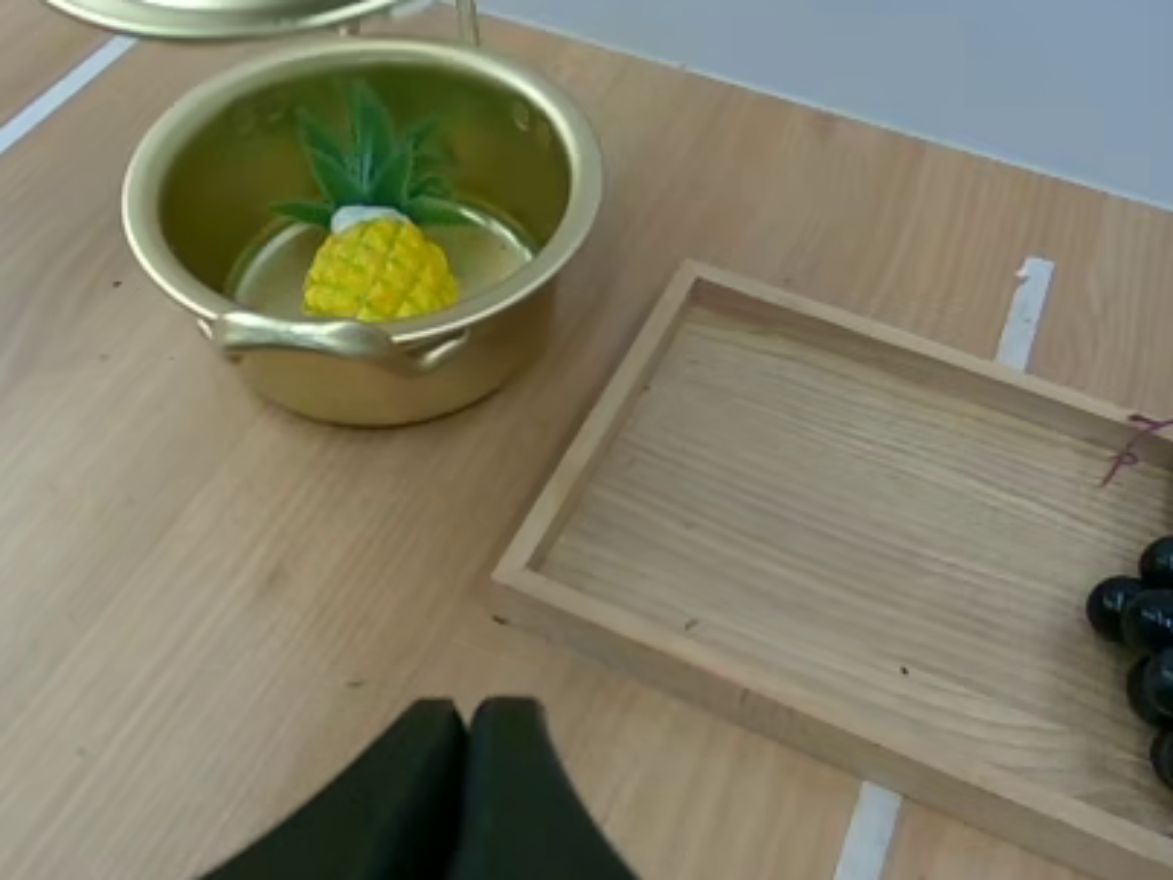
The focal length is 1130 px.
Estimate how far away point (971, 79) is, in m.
0.495
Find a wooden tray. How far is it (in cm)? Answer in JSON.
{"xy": [820, 521], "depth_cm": 38.4}
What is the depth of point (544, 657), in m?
0.359
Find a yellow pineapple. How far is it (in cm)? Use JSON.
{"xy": [375, 271], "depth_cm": 38.9}
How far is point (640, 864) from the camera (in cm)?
32.0
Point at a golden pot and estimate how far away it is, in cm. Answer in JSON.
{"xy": [216, 169], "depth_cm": 42.6}
